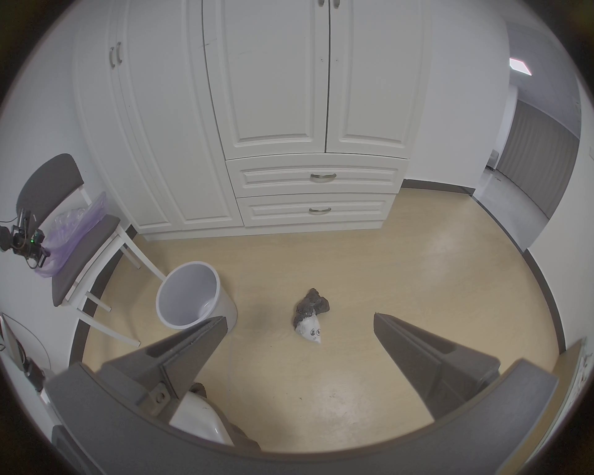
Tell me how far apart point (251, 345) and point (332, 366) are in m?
0.300

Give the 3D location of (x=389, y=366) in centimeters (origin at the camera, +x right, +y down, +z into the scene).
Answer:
(33.5, 46.5, 43.1)

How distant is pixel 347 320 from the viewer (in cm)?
57.2

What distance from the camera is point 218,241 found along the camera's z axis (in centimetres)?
88.0

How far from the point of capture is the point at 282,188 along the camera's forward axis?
2.262 feet

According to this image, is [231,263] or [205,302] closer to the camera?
[205,302]

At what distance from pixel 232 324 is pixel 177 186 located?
2.175 feet

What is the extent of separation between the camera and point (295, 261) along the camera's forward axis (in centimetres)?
77.9

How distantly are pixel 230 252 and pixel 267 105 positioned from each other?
0.702 meters

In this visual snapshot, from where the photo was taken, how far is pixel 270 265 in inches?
30.15

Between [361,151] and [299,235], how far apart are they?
526 millimetres

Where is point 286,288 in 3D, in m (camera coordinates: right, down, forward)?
(-0.042, 0.217, 0.680)

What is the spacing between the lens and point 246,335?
537mm

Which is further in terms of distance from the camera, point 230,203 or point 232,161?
point 230,203

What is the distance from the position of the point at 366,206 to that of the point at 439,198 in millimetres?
1126

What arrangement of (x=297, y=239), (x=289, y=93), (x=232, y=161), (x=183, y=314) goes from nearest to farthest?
1. (x=289, y=93)
2. (x=183, y=314)
3. (x=232, y=161)
4. (x=297, y=239)

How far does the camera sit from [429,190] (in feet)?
4.311

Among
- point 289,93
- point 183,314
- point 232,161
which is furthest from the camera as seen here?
point 232,161

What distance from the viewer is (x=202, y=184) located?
64.0cm

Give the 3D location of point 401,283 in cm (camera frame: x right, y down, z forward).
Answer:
(49.8, 21.4, 66.7)

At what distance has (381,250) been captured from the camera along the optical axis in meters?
0.809

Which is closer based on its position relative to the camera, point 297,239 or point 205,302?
point 205,302

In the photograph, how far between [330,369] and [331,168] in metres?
0.759
